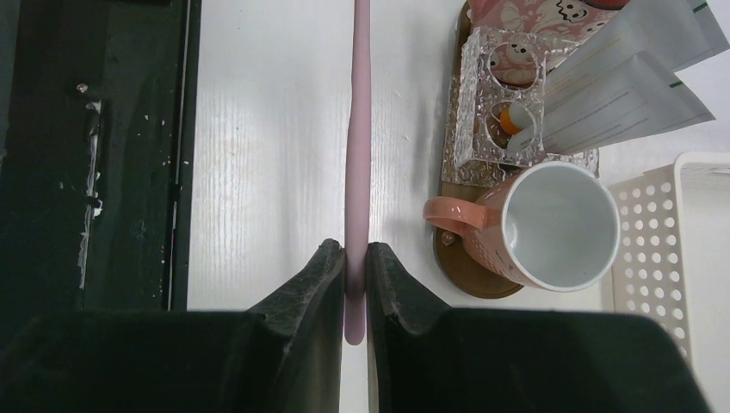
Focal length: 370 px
[INFO] Euclidean distance the toothbrush @ (360, 129) to the tube @ (624, 98): 16.5 centimeters
[INFO] the toothbrush @ (360, 129) depth estimate: 13.6 centimeters
[INFO] the surface at (363, 304) depth estimate: 13.2 centimeters
[INFO] the tube @ (624, 98) depth estimate: 20.5 centimeters
